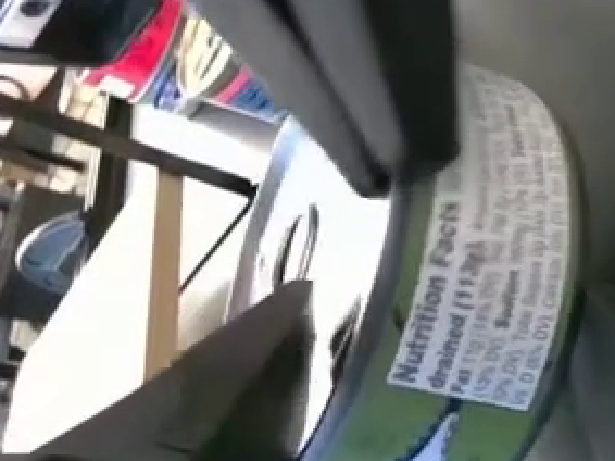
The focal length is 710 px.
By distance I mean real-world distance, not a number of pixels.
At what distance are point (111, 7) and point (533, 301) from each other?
149 mm

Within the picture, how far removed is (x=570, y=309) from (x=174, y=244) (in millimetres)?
206

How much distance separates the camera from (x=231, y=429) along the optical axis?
0.218 ft

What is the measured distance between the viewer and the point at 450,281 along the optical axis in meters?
0.085

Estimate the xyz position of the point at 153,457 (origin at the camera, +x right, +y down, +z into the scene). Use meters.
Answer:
(-0.012, 0.018, 0.059)

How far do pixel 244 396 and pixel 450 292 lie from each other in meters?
0.029

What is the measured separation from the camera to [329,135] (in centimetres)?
8.6

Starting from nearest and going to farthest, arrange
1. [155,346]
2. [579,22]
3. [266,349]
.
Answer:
1. [266,349]
2. [579,22]
3. [155,346]

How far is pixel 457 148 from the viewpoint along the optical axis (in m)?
0.086

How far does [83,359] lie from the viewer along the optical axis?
285mm

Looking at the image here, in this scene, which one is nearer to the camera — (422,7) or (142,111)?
(422,7)

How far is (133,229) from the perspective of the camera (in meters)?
0.288

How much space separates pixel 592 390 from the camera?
0.093 metres

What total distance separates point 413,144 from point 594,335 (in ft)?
0.119

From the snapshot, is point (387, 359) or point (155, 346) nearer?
point (387, 359)

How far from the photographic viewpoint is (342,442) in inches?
3.50

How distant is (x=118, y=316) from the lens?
26.8 centimetres

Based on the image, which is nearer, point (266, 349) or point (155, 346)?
point (266, 349)

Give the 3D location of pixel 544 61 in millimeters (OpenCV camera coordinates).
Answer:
(56, -40, 160)

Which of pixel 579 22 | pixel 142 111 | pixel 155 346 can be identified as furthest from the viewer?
pixel 142 111

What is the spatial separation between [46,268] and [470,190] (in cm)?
54.2

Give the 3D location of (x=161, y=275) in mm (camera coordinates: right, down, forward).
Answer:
(-52, 16, 262)

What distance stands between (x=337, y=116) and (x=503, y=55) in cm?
10.5
